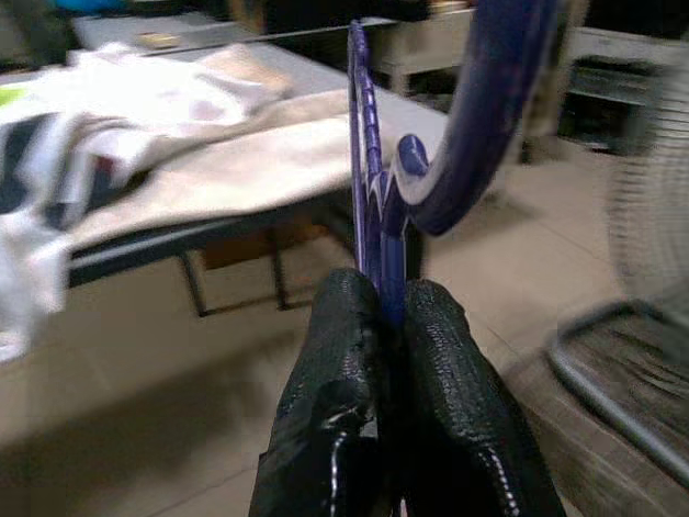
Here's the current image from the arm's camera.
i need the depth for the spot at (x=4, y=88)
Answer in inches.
19.3 in
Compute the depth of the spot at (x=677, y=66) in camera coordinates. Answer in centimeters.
45.2 cm
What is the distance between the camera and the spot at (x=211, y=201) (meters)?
0.338 m
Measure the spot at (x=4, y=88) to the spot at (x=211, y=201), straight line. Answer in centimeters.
34.4 cm
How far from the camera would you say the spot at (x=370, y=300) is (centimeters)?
7.8 cm
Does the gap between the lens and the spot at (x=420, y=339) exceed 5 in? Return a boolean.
false
